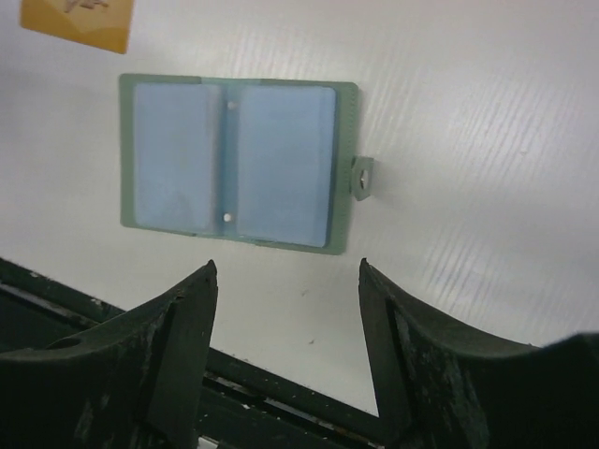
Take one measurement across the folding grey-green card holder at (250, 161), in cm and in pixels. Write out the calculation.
Actual span ≈ 10.2 cm
Opposite edges: (241, 241), (247, 80)
Span in pixels = √((247 − 241)² + (241 − 80)²) = 161 px
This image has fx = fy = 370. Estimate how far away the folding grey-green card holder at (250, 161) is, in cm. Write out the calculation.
Distance = focal length × actual span / span in pixels = 370 × 10.2 / 161 = 23.4 cm
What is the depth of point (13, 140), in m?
0.275
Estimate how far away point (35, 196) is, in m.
0.281
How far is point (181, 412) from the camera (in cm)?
10.3
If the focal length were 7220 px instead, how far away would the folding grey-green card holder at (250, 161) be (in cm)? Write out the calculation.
Distance = focal length × actual span / span in pixels = 7220 × 10.2 / 161 = 457.4 cm
